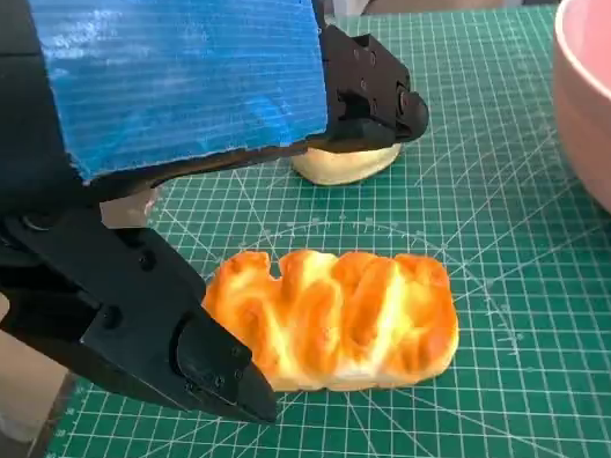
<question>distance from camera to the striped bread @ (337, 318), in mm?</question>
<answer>187 millimeters, roughly.</answer>
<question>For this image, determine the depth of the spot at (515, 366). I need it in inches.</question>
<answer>Estimated at 8.1 inches.</answer>
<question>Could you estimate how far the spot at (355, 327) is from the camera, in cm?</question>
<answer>Looks like 18.4 centimeters.</answer>
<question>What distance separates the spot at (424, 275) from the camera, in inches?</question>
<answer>Estimated at 7.7 inches.</answer>
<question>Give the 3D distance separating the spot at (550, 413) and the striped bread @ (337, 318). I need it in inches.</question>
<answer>I get 4.0 inches.</answer>
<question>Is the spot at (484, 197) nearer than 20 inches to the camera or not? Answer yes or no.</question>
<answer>yes</answer>
